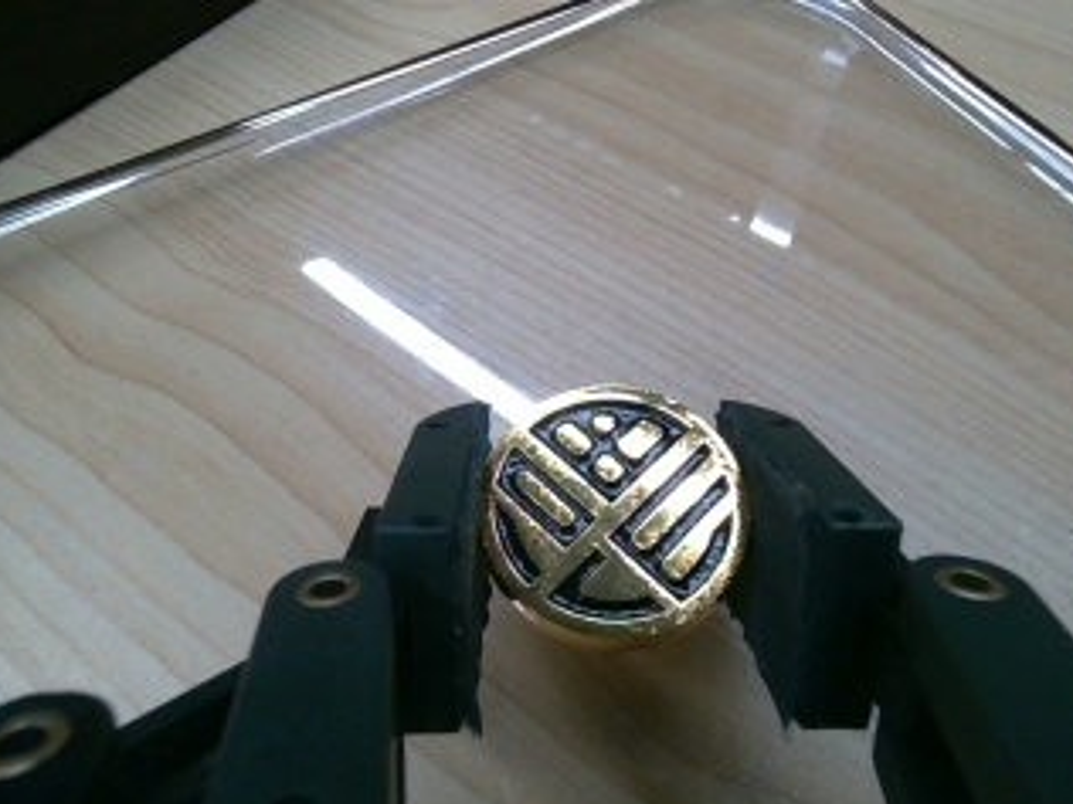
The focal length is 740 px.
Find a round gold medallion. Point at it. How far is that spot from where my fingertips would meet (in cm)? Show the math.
Where the fingertips would meet: pixel (596, 463), depth ≈ 11.2 cm
Round gold medallion: pixel (612, 476), depth ≈ 8.3 cm
Forward = object depth - fingertip depth = 8.3 - 11.2 = -2.9 cm
Right of the fingertips ≈ 0.0 cm
Down from the fingertips ≈ -0.1 cm
Distance = √(forward² + right² + down²) = √((-2.9)² + 0.0² + (-0.1)²) = 2.9 cm
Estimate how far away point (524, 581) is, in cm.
7.8
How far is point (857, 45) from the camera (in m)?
0.18
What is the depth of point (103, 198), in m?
0.17
